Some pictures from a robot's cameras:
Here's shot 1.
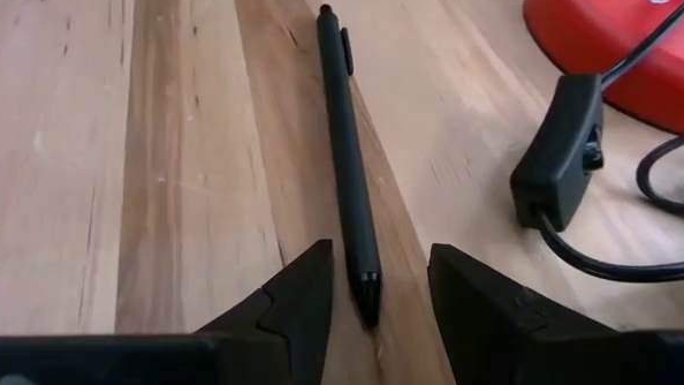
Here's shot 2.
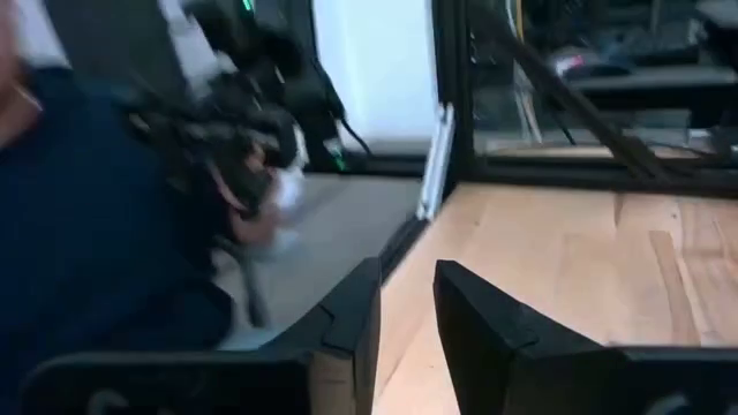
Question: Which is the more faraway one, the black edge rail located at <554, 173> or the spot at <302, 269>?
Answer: the black edge rail located at <554, 173>

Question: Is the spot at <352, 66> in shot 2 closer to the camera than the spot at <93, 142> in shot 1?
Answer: no

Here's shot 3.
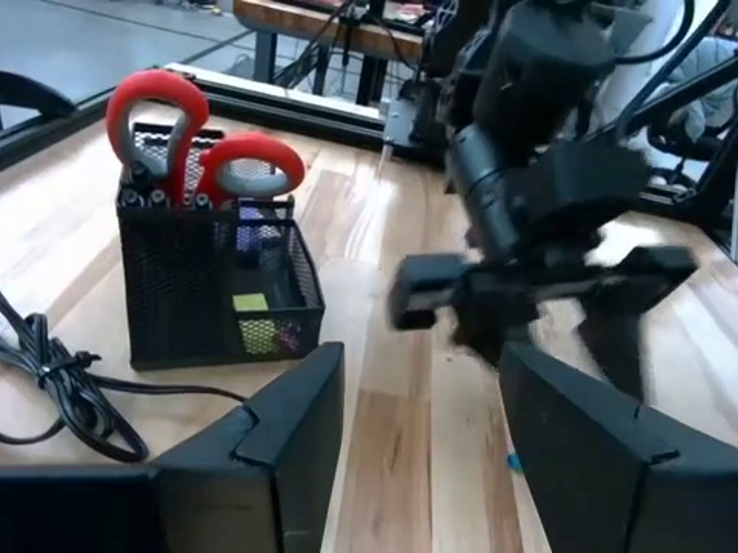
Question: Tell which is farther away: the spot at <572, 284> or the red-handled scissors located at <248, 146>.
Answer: the spot at <572, 284>

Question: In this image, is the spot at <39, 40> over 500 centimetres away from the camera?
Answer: no

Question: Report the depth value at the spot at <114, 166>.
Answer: 45.9 centimetres

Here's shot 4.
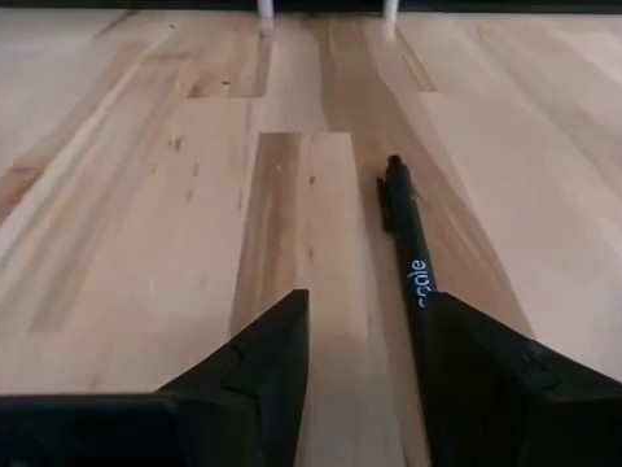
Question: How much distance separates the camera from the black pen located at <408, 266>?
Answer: 13.5 centimetres

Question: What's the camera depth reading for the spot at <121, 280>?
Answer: 13.6 centimetres

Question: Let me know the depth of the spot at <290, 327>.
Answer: 8.1 centimetres

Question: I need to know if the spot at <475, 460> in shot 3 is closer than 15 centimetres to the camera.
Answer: no

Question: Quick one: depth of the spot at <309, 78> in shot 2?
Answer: 55.9 centimetres

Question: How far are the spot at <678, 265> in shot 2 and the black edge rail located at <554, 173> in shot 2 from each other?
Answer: 18.5 centimetres

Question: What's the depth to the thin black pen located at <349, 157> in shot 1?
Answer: 12.6 centimetres

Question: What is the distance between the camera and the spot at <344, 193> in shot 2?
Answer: 55.8 centimetres

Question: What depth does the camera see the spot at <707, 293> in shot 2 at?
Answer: 27.6 centimetres

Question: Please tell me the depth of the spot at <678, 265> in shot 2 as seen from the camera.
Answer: 30.8 centimetres

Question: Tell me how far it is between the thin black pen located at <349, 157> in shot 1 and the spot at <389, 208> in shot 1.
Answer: 2.2 centimetres

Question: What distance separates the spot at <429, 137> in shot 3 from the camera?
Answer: 61.3 centimetres

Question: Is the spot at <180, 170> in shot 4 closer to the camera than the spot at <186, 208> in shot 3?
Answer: yes

